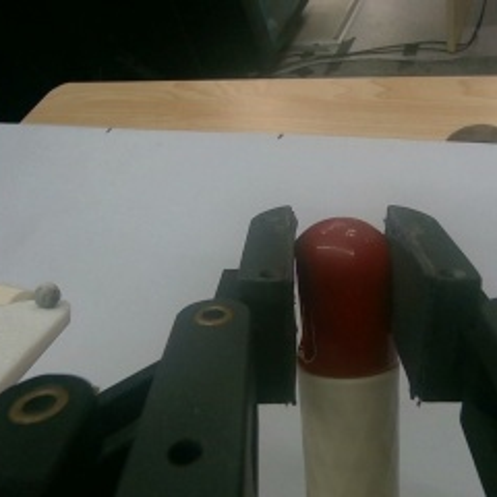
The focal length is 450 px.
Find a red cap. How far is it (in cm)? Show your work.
Location: (342, 264)
Edge pixels: (342, 218), (349, 375)
Apparent size = √((349 - 342)² + (375 - 218)²) = 157 px
Real size ≈ 3.3 cm
Depth = focal length × real size / apparent size = 450 × 3.3 / 157 = 9.5 cm
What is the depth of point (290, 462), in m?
0.22
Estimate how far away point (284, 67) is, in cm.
169.0
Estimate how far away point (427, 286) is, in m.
0.08
